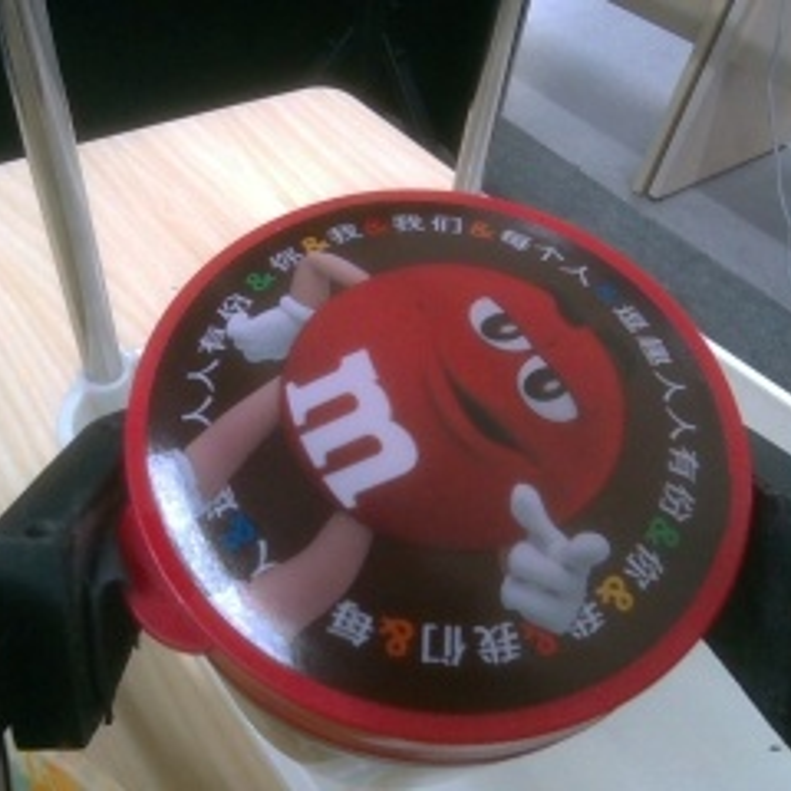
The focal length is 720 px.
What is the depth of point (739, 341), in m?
1.36
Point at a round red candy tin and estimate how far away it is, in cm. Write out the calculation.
Position in the image: (439, 469)
Endpoints: (129, 459), (747, 495)
Size in the image = √((747 - 129)² + (495 - 459)²) = 619 px
Actual size ≈ 6.5 cm
Depth = focal length · actual size / size in the image = 720 · 6.5 / 619 = 7.6 cm
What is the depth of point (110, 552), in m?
0.08
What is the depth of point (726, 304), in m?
1.42
